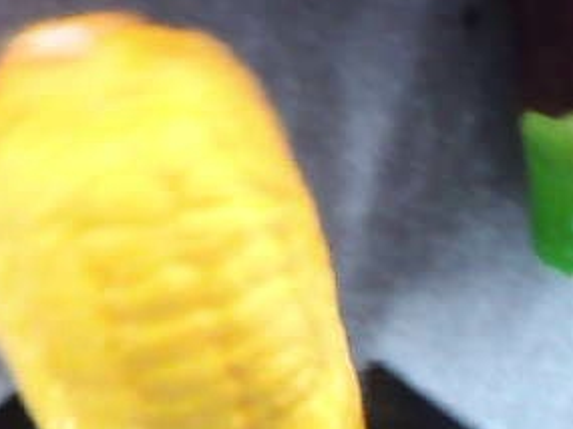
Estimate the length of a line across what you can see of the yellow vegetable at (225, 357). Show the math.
True span ≈ 3.8 cm
Edge pixels: (35, 421), (340, 319)
Span in pixels = √((340 - 35)² + (421 - 319)²) = 322 px
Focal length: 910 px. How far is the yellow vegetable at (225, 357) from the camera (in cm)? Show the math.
Depth = focal length × true span / span in pixels = 910 × 3.8 / 322 = 10.7 cm
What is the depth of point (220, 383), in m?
0.103
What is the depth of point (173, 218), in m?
0.098
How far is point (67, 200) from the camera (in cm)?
9.8
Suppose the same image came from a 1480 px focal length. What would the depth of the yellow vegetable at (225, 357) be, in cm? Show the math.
Depth = focal length × true span / span in pixels = 1480 × 3.8 / 322 = 17.5 cm
